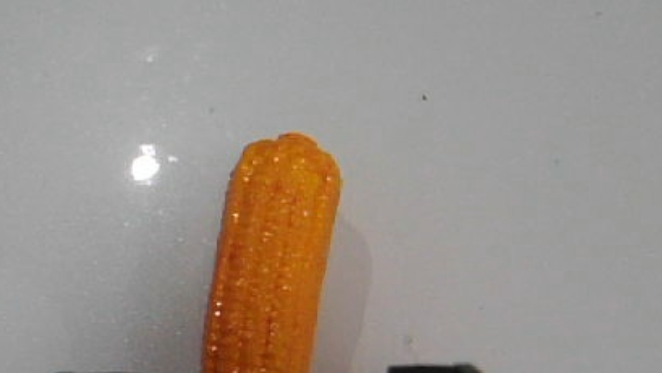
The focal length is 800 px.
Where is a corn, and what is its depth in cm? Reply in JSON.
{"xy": [282, 192], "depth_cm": 30.7}
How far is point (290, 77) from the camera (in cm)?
38.5
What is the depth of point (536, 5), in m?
0.39
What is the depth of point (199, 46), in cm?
39.9
